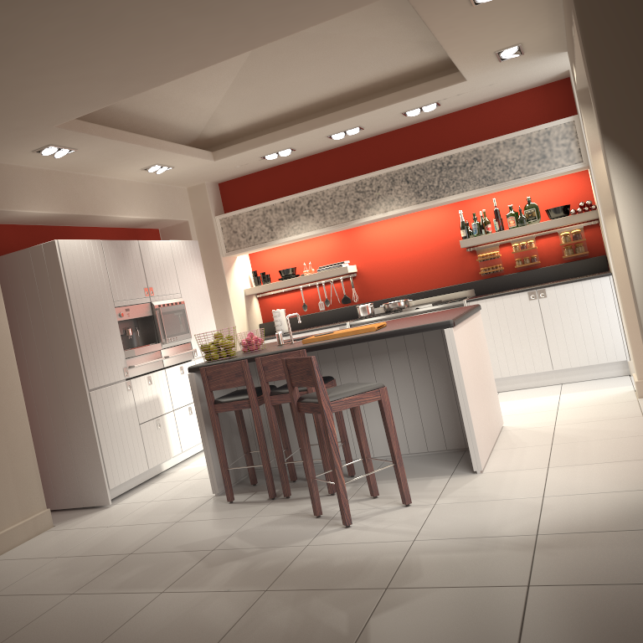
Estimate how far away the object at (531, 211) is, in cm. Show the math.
Edge pixels: (528, 196), (533, 223)
True span ≈ 29.5 cm
Span in the image = √((533 - 528)² + (223 - 196)²) = 27 px
Focal length ≈ 740 px
Depth = focal length × true span / span in the image = 740 × 29.5 / 27 = 808.5 cm
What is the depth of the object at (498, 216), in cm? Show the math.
Edge pixels: (493, 198), (502, 230)
True span ≈ 36.3 cm
Span in the image = √((502 - 493)² + (230 - 198)²) = 33 px
Depth = focal length × true span / span in the image = 740 × 36.3 / 33 = 814.0 cm
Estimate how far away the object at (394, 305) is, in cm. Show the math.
Edge pixels: (383, 308), (409, 303)
True span ≈ 31.0 cm
Span in the image = √((409 - 383)² + (308 - 303)²) = 26 px
Depth = focal length × true span / span in the image = 740 × 31.0 / 26 = 882.3 cm
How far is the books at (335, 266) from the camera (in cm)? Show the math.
Edge pixels: (317, 269), (349, 262)
True span ≈ 40.1 cm
Span in the image = √((349 - 317)² + (269 - 262)²) = 33 px
Depth = focal length × true span / span in the image = 740 × 40.1 / 33 = 899.2 cm
